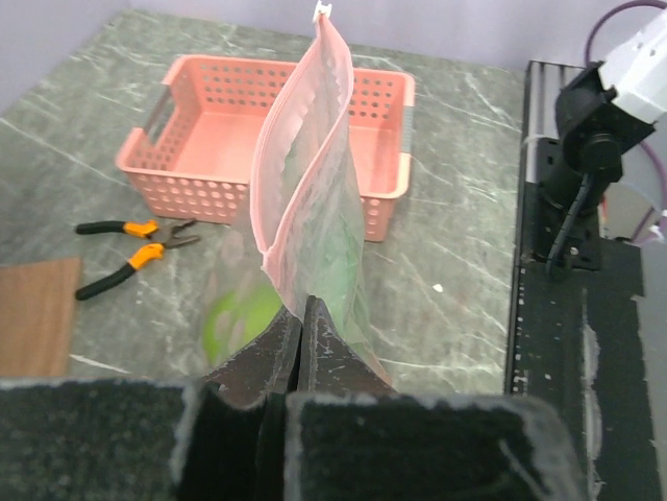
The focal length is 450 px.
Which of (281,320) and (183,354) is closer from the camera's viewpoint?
(281,320)

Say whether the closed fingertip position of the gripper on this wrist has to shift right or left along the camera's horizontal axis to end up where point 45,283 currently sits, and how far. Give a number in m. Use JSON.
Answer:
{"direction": "left", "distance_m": 0.285}

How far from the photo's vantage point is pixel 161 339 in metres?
0.429

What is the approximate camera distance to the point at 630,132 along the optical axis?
0.411m

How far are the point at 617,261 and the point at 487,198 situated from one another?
15.3 centimetres

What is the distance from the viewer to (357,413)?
0.033 meters

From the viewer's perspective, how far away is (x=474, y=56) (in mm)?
723

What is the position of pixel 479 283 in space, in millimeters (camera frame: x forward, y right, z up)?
(471, 153, -34)

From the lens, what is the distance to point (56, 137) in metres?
0.599

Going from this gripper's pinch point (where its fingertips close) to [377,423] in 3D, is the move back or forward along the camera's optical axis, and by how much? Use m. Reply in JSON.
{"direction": "back", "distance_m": 0.117}

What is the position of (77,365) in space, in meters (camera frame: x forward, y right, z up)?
(0.412, -0.238, -0.107)

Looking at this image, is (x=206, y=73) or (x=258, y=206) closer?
(x=258, y=206)

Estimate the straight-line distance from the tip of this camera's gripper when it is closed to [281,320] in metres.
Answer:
0.033

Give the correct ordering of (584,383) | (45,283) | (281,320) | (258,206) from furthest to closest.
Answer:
(45,283) > (584,383) > (258,206) > (281,320)

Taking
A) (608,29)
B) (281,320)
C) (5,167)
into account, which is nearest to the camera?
(281,320)

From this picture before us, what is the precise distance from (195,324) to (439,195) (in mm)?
314

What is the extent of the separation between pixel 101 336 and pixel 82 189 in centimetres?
21.1

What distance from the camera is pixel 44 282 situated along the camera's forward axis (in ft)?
1.477

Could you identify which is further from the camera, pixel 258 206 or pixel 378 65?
pixel 378 65

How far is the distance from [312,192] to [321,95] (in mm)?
69

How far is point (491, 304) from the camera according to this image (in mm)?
456

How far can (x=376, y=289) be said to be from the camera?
46.4 cm

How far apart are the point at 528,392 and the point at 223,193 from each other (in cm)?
34.7

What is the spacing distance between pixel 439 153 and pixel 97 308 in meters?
0.440

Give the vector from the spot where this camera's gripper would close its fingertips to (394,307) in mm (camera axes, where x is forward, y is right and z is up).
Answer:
(304, 69, -39)

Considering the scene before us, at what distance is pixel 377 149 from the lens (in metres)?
0.584

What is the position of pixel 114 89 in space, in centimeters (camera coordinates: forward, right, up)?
(66.2, -32.6, 24.0)
